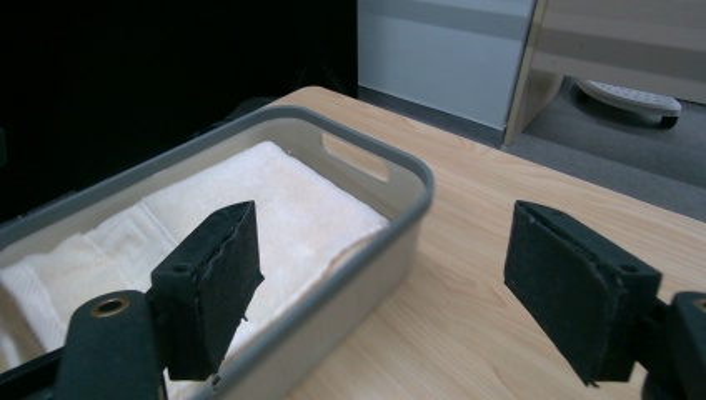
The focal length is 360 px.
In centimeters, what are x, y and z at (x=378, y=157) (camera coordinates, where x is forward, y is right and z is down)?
(29.0, 2.1, -3.4)

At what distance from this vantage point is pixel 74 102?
2.779ft

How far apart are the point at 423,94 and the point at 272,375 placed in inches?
58.48

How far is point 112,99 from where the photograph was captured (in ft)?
2.977

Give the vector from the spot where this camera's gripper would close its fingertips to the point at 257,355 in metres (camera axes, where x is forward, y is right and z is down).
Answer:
(0.054, -0.053, 0.065)

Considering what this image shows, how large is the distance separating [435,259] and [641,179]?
1.329 meters

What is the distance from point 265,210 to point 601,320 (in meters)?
0.239

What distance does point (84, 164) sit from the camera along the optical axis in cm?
90.9

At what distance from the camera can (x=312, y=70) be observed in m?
1.387

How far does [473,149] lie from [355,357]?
28.2cm

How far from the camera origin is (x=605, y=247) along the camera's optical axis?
70 mm

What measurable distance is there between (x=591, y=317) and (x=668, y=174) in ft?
5.224

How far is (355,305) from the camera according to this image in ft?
0.772

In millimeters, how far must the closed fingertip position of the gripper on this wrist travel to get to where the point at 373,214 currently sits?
162

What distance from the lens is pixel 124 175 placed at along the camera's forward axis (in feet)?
0.903

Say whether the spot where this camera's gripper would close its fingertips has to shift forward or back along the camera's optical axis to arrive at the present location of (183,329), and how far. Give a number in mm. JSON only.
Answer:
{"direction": "back", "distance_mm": 47}

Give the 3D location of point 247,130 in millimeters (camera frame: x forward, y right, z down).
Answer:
(335, -97, -64)

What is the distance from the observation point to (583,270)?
70 mm

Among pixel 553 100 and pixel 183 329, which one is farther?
pixel 553 100

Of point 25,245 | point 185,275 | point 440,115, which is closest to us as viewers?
point 185,275

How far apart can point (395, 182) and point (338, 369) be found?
0.463 ft

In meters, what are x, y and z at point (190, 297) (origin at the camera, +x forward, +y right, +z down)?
(0.064, -0.029, 0.017)

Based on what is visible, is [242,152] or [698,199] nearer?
[242,152]

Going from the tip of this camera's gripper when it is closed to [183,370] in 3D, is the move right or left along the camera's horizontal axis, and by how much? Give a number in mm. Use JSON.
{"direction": "left", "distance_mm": 41}

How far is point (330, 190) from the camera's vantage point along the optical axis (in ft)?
0.947

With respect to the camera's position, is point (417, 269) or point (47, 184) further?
point (47, 184)

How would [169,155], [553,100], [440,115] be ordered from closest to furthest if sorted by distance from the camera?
[169,155] → [440,115] → [553,100]
